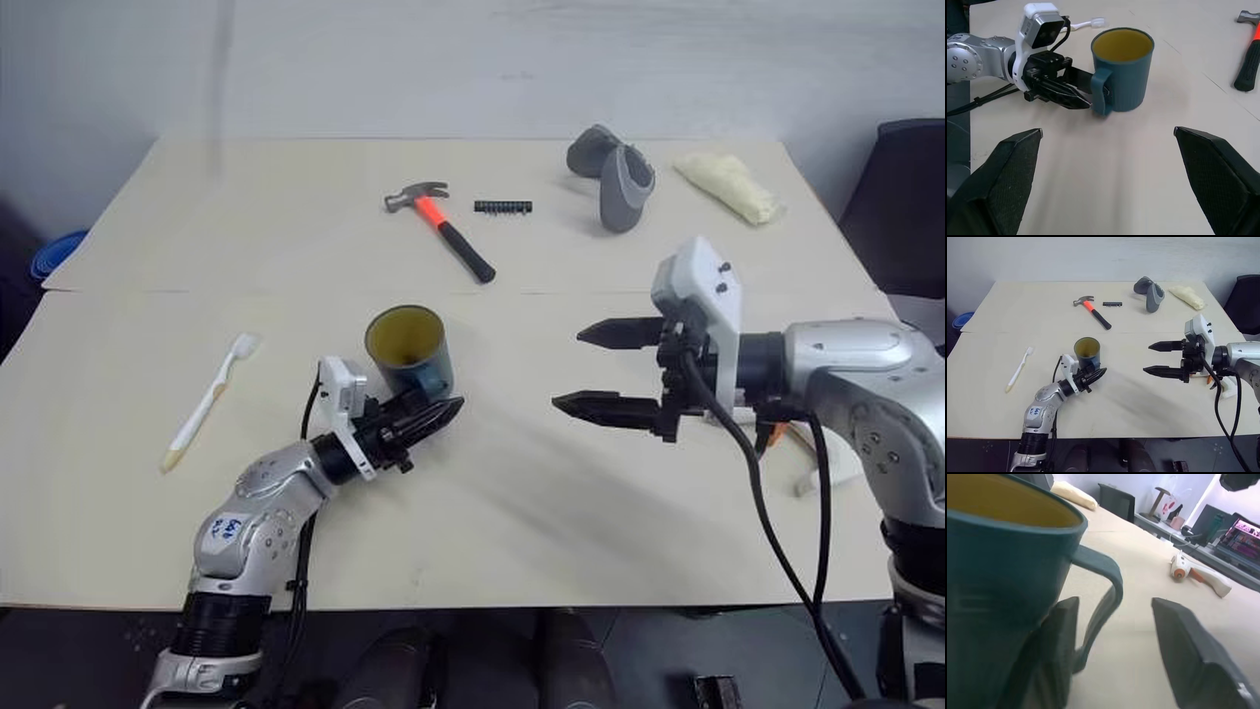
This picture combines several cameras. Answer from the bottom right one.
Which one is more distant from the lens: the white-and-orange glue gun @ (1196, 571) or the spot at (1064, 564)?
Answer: Probably the white-and-orange glue gun @ (1196, 571).
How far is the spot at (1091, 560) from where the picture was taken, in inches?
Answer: Roughly 3.2 in from the viewpoint.
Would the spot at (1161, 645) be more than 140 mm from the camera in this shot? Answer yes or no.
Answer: No.
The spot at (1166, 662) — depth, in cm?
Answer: Approximately 8.0 cm.
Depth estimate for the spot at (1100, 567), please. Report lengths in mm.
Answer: 81 mm or so.
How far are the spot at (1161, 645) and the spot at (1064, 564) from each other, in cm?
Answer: Looks like 5.6 cm.
